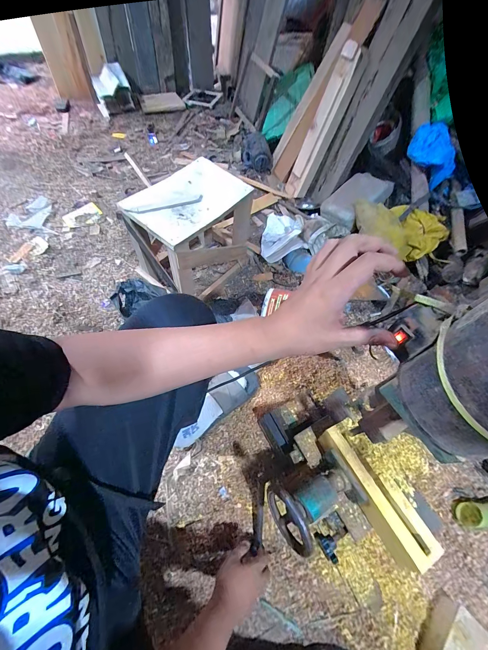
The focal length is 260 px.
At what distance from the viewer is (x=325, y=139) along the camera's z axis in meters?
1.281

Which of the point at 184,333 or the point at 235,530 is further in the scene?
the point at 235,530

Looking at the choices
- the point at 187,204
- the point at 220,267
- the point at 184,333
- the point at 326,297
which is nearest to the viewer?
the point at 326,297

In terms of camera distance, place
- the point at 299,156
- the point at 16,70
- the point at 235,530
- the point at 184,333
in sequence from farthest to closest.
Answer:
the point at 16,70 → the point at 299,156 → the point at 235,530 → the point at 184,333

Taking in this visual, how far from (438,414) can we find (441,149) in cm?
120.9

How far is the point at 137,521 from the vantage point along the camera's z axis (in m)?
0.384

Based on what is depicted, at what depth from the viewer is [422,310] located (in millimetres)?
263

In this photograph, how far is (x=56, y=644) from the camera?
17.6 cm

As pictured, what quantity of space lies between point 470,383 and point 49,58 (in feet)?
7.271

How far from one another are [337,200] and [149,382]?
1.278m

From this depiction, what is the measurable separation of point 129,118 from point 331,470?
2360 mm

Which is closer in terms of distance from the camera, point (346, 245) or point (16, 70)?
point (346, 245)

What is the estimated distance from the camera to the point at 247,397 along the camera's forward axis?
0.774 meters

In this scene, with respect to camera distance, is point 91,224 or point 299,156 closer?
point 91,224

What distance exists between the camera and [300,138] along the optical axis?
1459mm

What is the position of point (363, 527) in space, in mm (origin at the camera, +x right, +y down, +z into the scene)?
(241, 407, 526)

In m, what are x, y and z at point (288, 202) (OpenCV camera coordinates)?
(0.241, -0.661, 1.418)

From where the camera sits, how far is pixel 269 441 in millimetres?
692

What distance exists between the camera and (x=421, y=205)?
112.2 centimetres

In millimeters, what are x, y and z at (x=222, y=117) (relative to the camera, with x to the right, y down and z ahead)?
(-183, -1798, 2269)

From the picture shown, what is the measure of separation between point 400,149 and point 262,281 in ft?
2.919

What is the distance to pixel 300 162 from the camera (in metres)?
1.388

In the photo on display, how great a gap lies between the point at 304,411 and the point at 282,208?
110.3 cm
